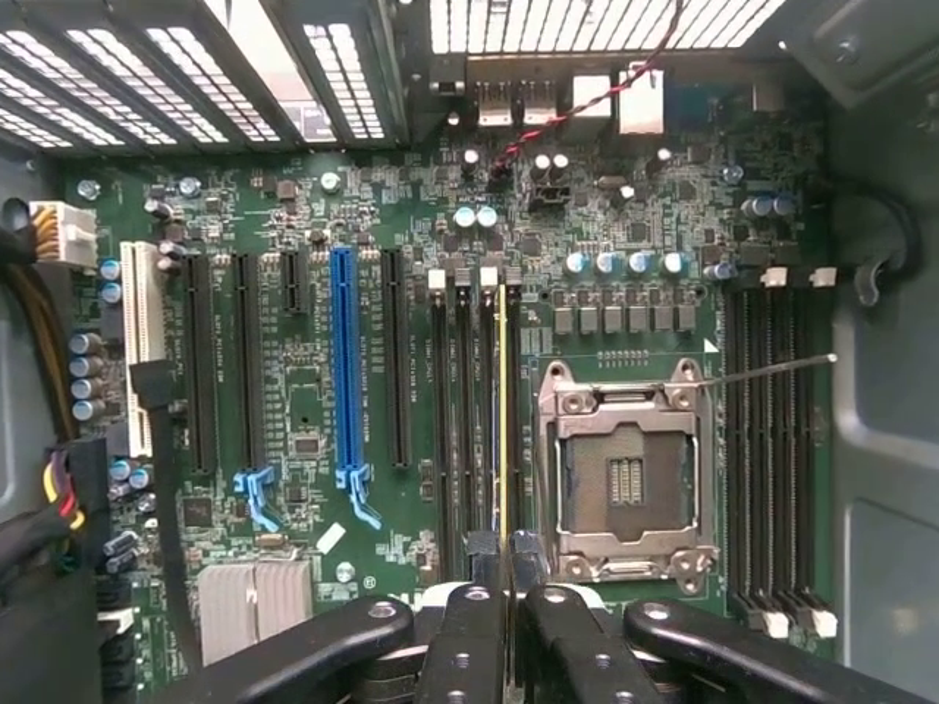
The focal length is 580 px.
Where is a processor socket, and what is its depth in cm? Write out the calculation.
Position in the image: (624, 448)
Endpoints: (625, 384), (627, 580)
Apparent span = √((627 − 625)² + (580 − 384)²) = 196 px
Actual span ≈ 8.4 cm
Distance = focal length × actual span ÷ apparent span = 580 × 8.4 ÷ 196 = 24.9 cm
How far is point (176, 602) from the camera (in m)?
0.241
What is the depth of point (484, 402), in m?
0.243
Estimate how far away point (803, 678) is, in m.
0.082
